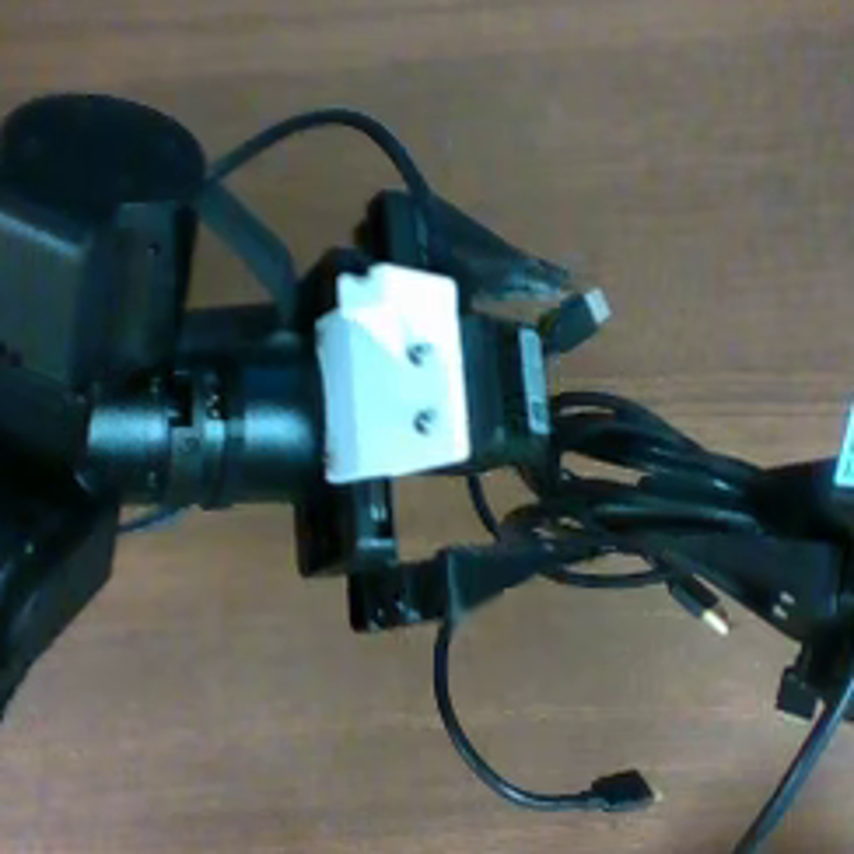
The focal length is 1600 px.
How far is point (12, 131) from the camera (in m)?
0.433
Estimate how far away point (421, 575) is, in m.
0.513
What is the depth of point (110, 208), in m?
0.415
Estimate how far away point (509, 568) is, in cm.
51.2
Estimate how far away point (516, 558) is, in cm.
51.6
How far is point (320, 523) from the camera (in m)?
0.525
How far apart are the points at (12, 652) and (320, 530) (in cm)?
13.0
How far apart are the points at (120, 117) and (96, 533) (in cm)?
11.8
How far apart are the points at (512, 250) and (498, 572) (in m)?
0.112
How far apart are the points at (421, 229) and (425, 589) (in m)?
0.116
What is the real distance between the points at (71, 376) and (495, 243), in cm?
16.7
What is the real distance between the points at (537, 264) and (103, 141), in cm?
17.2
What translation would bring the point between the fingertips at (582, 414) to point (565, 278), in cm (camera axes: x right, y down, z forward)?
-0.6, -4.8, -0.3
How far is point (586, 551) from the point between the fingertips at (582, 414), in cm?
5.2
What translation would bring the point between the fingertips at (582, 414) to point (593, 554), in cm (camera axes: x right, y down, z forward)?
0.1, 4.8, -2.2
